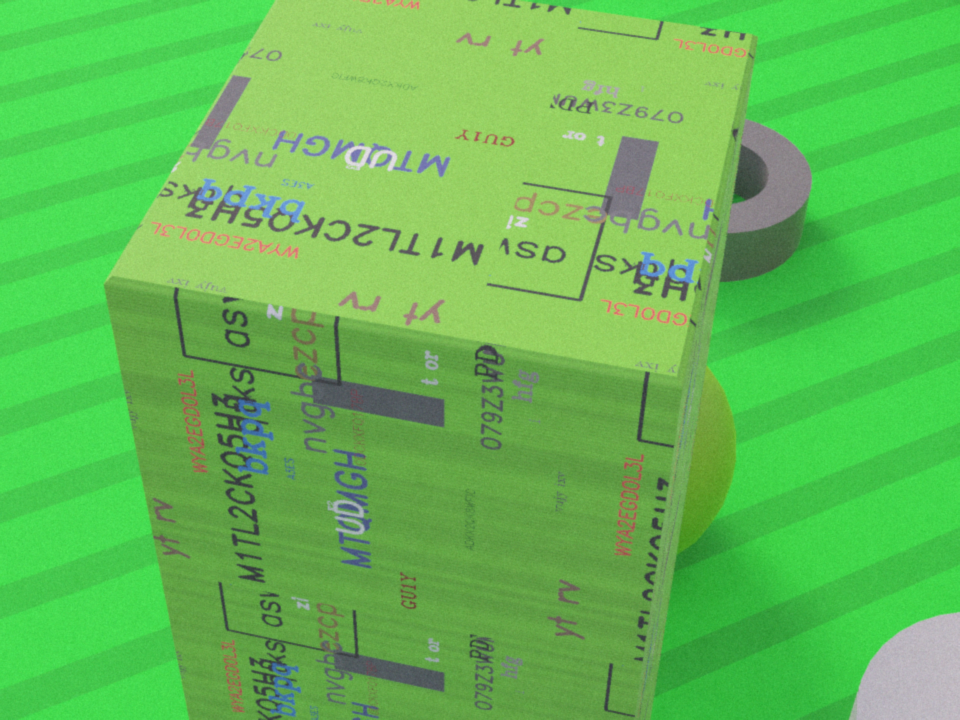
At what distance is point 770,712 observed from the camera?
0.38 metres

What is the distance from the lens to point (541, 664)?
0.21 m

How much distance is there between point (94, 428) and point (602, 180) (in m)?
0.27

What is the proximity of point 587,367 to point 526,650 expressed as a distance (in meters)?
0.05

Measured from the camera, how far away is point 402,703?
0.23 m

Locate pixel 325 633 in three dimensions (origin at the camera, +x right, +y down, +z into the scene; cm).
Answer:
(-2.1, 3.7, 22.0)

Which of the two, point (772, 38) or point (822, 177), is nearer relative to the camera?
point (822, 177)

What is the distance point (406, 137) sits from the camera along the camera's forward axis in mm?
202

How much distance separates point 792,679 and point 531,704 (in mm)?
181

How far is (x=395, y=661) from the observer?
0.22 metres

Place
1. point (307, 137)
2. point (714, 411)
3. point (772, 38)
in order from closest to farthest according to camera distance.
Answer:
point (307, 137) < point (714, 411) < point (772, 38)

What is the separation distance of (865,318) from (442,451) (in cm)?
30.9

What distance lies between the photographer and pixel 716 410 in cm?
38.1

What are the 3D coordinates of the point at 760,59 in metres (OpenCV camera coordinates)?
(0.097, -0.104, 0.567)

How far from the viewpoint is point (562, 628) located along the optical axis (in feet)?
0.68

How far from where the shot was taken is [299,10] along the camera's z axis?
221mm

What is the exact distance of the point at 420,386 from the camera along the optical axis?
0.18 metres

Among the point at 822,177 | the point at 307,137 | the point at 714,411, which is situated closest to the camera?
the point at 307,137

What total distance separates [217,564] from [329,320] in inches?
2.00

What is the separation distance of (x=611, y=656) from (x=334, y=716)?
0.05 m

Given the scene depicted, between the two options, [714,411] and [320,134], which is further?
[714,411]

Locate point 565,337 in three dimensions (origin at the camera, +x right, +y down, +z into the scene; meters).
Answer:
(0.009, -0.002, 0.177)
